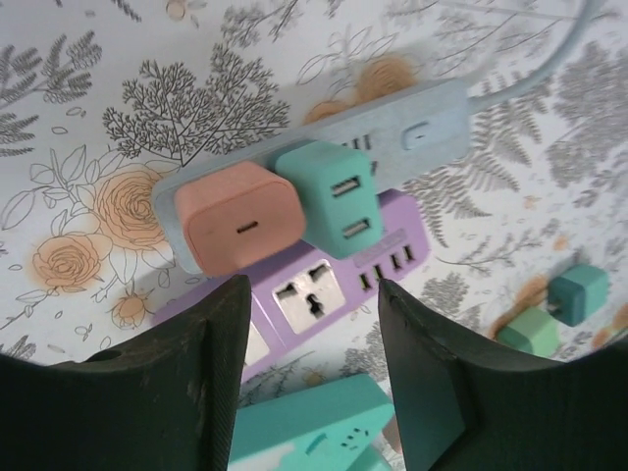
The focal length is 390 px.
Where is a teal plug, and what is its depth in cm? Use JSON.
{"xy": [330, 176], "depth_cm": 13.9}
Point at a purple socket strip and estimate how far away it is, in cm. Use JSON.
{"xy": [402, 249], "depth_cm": 22.2}
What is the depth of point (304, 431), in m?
0.224
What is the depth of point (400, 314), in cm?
10.8
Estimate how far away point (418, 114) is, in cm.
19.9
